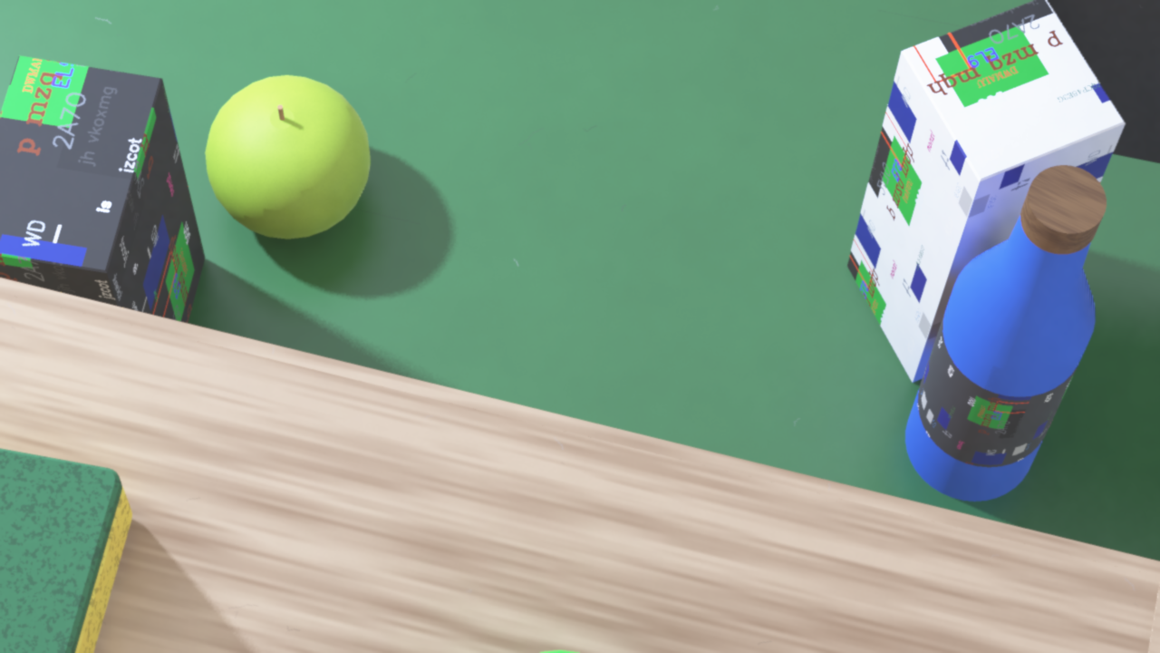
nearer item, the point at (1025,354) vs the point at (407,297): point at (1025,354)
nearer item, the bottle at (1009,344) vs the point at (870,147): bottle at (1009,344)
nearer item, the point at (664,588) vs the point at (965,361): point at (664,588)
the box at (969,160) distance from viewpoint (cm): 101
the point at (233,131) depth from viewpoint (cm): 116
the point at (1039,423) distance from viewpoint (cm): 108
the box at (969,160) distance from the bottle at (1009,344) (cm): 8
